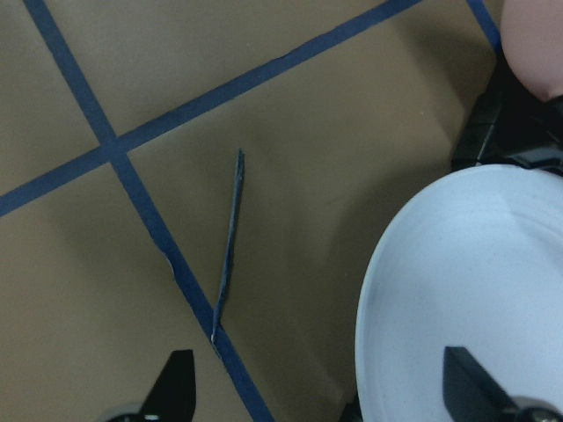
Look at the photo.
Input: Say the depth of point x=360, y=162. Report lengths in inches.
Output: about 9.4 in
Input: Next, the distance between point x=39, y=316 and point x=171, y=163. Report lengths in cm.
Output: about 10.5 cm
